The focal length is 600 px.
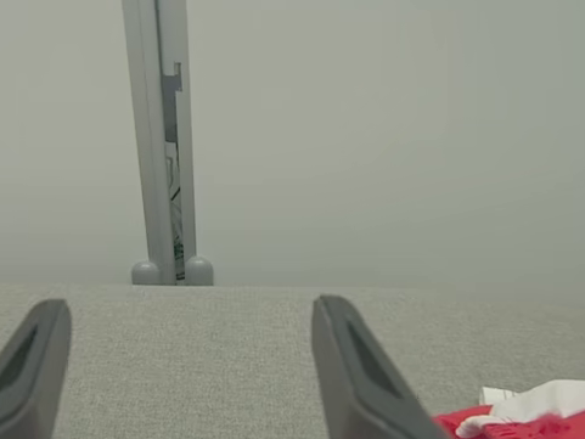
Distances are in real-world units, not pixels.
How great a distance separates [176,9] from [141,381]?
1.514 feet

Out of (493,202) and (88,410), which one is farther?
(493,202)

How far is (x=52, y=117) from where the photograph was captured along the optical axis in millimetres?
703

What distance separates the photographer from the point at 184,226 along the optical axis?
0.78 meters

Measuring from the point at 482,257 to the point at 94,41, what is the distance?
551mm

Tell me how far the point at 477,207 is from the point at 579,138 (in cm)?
13.3

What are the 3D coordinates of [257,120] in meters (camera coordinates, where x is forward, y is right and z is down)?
(0.732, -0.046, -0.118)

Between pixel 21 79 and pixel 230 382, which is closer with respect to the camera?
pixel 230 382

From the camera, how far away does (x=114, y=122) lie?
28.08 inches

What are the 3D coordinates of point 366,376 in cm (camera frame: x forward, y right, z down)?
(9.0, 1.0, 2.3)

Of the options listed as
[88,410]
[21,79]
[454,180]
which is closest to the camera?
[88,410]

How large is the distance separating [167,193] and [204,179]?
5.3cm

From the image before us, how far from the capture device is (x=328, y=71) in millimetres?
716

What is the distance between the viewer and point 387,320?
46.5 cm

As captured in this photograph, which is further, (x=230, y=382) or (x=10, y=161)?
(x=10, y=161)

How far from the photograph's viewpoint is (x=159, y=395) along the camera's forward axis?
35.5 centimetres

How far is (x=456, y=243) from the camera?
2.666 ft

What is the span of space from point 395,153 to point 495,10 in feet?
0.59

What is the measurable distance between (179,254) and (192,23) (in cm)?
29.8

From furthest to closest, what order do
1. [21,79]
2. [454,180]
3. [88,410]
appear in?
[454,180] > [21,79] > [88,410]

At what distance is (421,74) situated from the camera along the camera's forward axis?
2.384 feet

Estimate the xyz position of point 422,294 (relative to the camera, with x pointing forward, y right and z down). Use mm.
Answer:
(511, 102, 62)

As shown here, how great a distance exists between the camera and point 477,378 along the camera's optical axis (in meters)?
0.40
